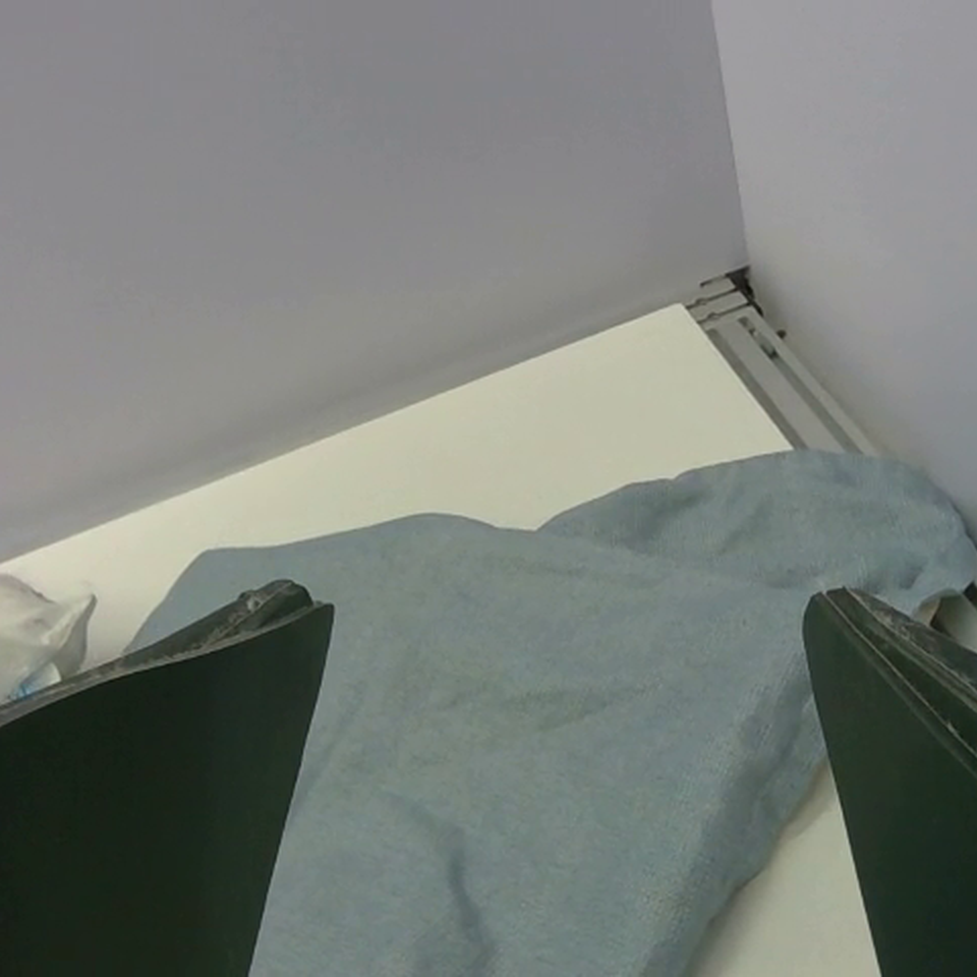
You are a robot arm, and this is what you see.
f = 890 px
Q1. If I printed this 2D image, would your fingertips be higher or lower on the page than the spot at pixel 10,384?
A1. lower

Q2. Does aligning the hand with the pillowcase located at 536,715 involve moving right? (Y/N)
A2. N

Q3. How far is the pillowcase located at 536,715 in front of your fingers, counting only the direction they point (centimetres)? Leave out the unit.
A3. 13.2

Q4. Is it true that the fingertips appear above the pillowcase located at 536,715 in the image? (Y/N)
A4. Y

